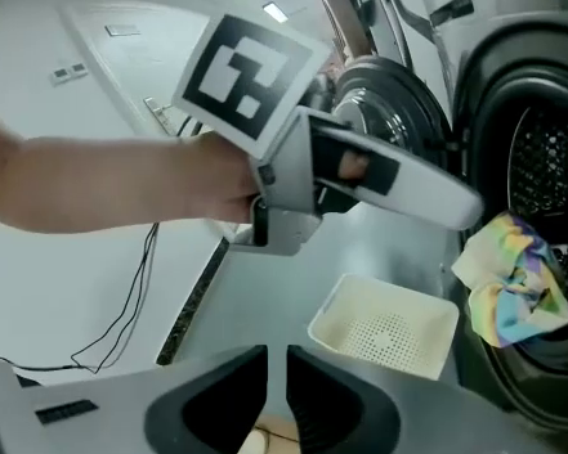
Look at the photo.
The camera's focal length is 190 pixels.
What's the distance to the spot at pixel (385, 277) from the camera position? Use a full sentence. The photo places the spot at pixel (385, 277) at a depth of 72.1 cm.
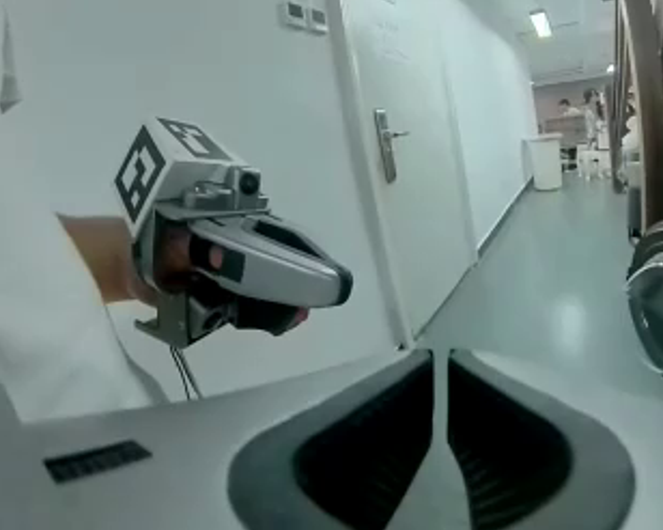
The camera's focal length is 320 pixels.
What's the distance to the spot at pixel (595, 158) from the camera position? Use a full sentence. The photo places the spot at pixel (595, 158) at a depth of 286.3 cm.
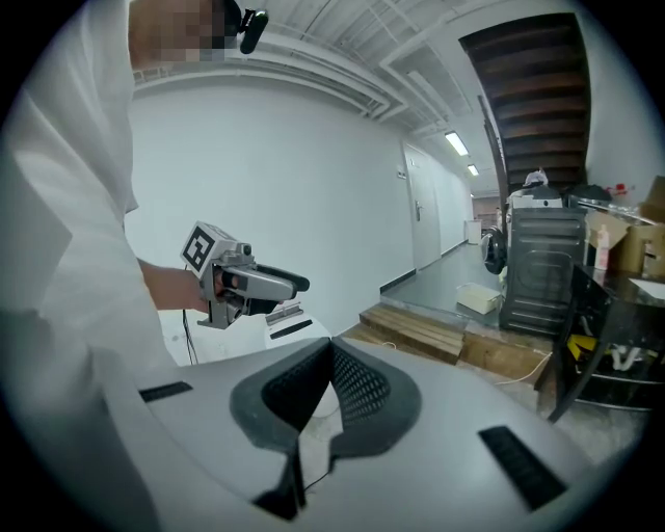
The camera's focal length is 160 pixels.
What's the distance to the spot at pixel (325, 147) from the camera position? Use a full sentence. The photo places the spot at pixel (325, 147) at a depth of 128.6 cm.
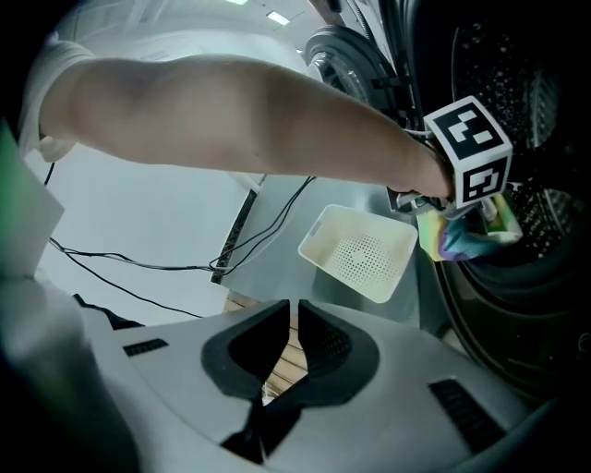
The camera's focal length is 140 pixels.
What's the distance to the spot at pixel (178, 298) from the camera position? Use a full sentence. The photo places the spot at pixel (178, 298) at a depth of 73.5 cm.
